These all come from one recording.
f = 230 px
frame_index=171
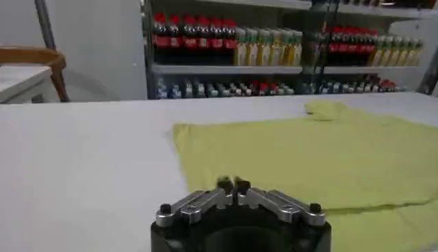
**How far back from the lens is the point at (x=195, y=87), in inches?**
52.9 inches

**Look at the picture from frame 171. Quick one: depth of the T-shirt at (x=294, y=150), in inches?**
13.9 inches

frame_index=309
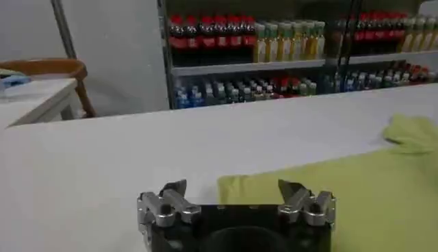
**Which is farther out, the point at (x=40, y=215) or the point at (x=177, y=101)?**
the point at (x=177, y=101)

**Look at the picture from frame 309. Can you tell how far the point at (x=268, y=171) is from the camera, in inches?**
12.0 inches

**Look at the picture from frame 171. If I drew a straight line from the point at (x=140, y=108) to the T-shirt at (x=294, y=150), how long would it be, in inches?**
12.5 inches

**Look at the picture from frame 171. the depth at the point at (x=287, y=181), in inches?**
11.2 inches

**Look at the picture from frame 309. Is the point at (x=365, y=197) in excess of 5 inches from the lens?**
yes

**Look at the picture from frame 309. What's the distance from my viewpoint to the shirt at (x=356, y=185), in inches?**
10.9 inches

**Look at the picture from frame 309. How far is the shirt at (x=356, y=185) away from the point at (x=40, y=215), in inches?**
14.4 inches

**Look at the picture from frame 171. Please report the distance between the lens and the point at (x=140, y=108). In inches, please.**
18.7 inches

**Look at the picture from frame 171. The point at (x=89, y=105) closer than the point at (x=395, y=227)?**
no

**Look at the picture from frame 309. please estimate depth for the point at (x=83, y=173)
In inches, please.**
12.1 inches

